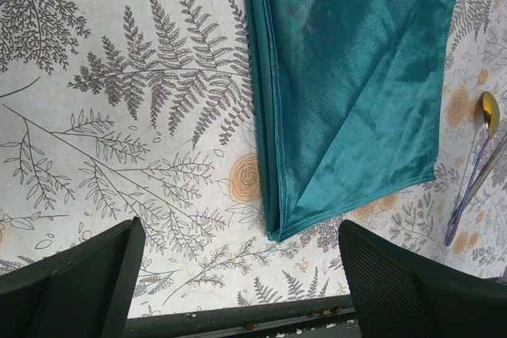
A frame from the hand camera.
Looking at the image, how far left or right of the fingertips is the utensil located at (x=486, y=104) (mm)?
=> right 301 mm
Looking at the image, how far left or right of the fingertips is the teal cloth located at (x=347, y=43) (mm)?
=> right 85 mm
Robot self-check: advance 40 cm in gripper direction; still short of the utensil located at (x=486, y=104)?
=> no
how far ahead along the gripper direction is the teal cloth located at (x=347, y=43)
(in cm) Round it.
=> 18 cm
